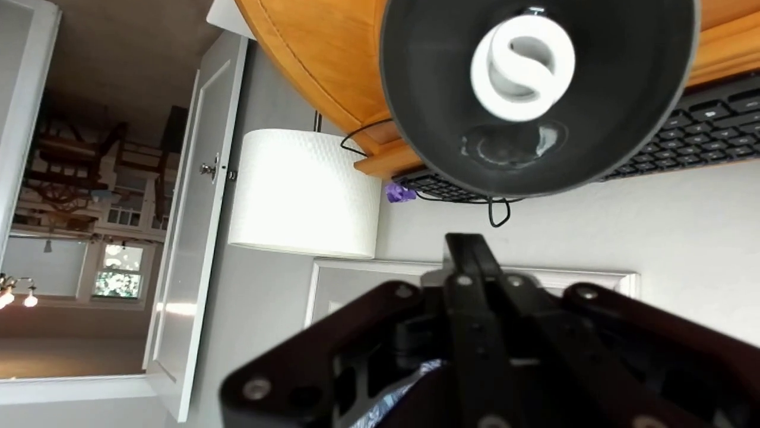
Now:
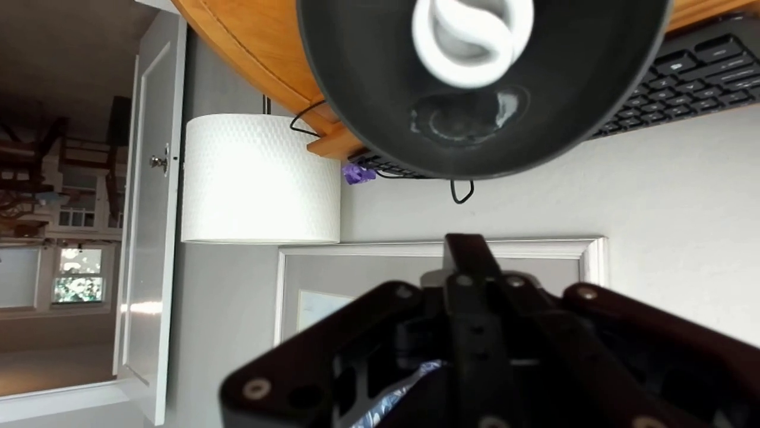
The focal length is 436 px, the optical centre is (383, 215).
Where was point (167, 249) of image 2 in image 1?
[206, 254]
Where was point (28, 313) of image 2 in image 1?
[69, 303]
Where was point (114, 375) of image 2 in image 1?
[143, 370]
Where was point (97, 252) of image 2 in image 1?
[139, 251]
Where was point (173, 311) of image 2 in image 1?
[206, 313]
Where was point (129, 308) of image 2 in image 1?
[165, 307]
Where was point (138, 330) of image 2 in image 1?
[170, 329]
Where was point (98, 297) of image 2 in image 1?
[134, 294]
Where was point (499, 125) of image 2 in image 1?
[538, 154]
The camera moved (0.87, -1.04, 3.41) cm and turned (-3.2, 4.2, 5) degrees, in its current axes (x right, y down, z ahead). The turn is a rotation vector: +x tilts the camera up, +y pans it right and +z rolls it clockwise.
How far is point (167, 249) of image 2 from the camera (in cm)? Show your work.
Match in image 1: (206, 254)
Lens distortion: small
Without the rotation = (206, 254) rotated by (3.2, -4.2, -5) degrees = (172, 248)
Disparity in x = 172 - 167 = 5 px, too small to triangulate
Depth ≈ 201.9 cm
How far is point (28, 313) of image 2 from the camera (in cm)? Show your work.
Match in image 1: (69, 303)
Lens distortion: small
Without the rotation = (69, 303) rotated by (3.2, -4.2, -5) degrees = (30, 312)
Disparity in x = 30 - 28 = 2 px, too small to triangulate
Depth ≈ 547.0 cm
